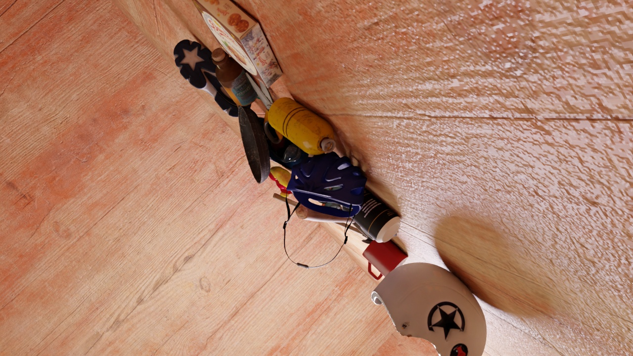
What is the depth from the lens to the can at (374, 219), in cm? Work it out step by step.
Edge pixels: (361, 205), (398, 232)
True span parallel to the image plane ~ 9.9 cm
Span in pixels = sqrt((398 - 361)**2 + (232 - 205)**2) = 46 px
Focal length ~ 450 px
Depth = focal length * true span / span in pixels = 450 * 9.9 / 46 = 96.8 cm
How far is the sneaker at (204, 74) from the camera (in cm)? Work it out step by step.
Edge pixels: (193, 40), (230, 116)
True span parallel to the image plane ~ 24.6 cm
Span in pixels = sqrt((230 - 193)**2 + (116 - 40)**2) = 85 px
Depth = focal length * true span / span in pixels = 450 * 24.6 / 85 = 130.2 cm
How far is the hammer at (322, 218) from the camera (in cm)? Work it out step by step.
Edge pixels: (273, 194), (371, 241)
True span parallel to the image plane ~ 31.5 cm
Span in pixels = sqrt((371 - 273)**2 + (241 - 194)**2) = 109 px
Depth = focal length * true span / span in pixels = 450 * 31.5 / 109 = 130.0 cm
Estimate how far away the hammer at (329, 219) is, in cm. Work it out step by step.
Edge pixels: (295, 212), (361, 231)
True span parallel to the image plane ~ 18.2 cm
Span in pixels = sqrt((361 - 295)**2 + (231 - 212)**2) = 69 px
Depth = focal length * true span / span in pixels = 450 * 18.2 / 69 = 118.7 cm
